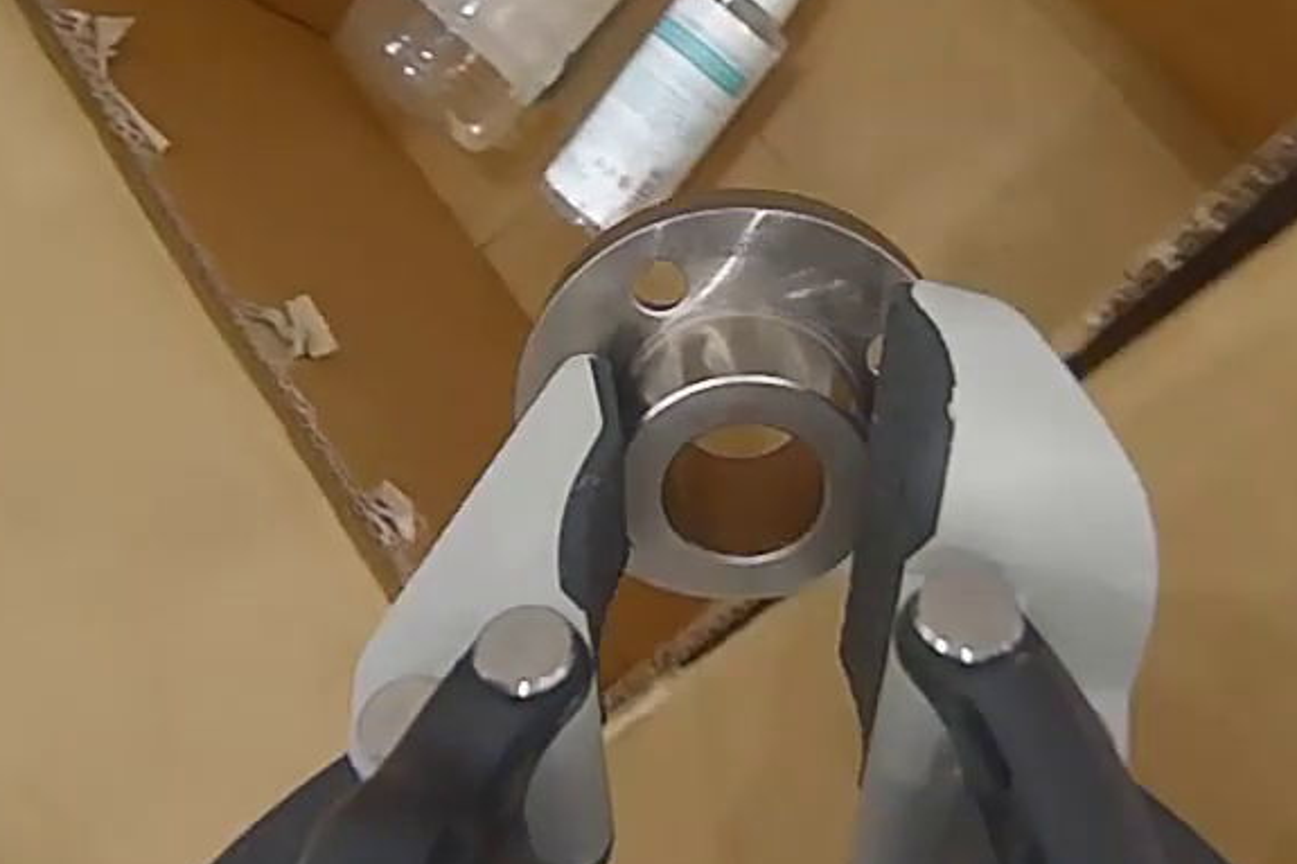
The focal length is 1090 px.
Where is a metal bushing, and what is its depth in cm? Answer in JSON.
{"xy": [734, 321], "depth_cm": 12.5}
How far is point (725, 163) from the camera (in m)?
0.384
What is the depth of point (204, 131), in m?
0.303
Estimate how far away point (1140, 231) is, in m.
0.343
